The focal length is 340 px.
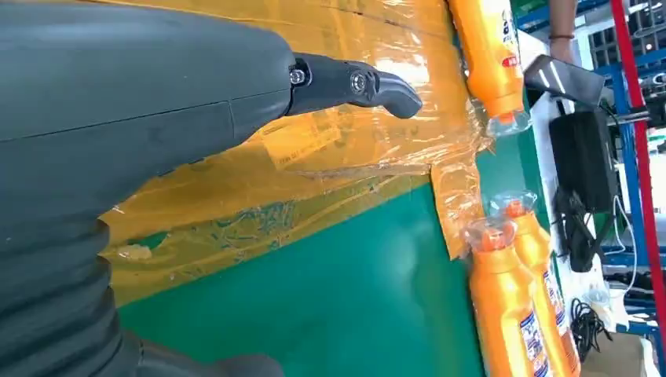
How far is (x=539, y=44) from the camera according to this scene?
2.346 feet

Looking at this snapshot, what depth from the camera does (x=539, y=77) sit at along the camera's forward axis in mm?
628

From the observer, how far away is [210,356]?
19.5 centimetres

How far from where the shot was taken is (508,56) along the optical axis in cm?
41.3

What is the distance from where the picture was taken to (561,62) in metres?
0.652

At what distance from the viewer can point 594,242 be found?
670 mm

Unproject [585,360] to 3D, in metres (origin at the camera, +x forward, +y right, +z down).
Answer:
(0.734, 0.550, 0.369)

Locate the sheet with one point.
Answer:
(338, 140)

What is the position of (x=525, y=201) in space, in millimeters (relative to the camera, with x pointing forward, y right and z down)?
(458, 260, 15)

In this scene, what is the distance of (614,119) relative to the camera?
1.340 meters

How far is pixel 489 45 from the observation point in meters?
0.411
